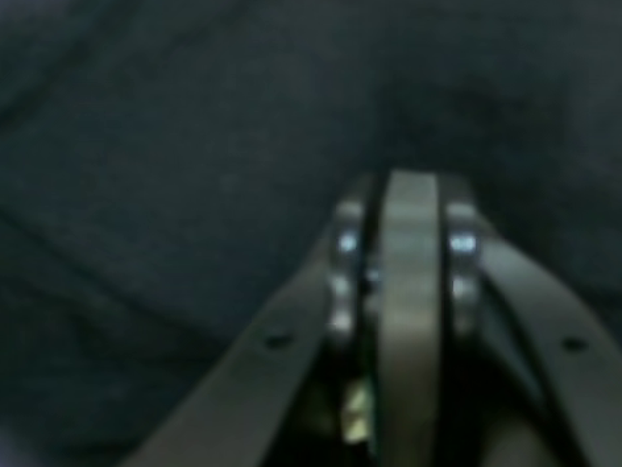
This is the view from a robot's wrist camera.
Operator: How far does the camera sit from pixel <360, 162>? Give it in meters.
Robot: ~0.162 m
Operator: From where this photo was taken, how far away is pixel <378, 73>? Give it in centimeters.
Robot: ~16.2 cm
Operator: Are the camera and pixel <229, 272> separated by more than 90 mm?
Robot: yep
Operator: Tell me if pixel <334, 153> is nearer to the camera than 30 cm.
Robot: yep
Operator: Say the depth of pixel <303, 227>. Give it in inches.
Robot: ~6.4 in
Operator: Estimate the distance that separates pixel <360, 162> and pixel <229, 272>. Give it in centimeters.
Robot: ~3.8 cm
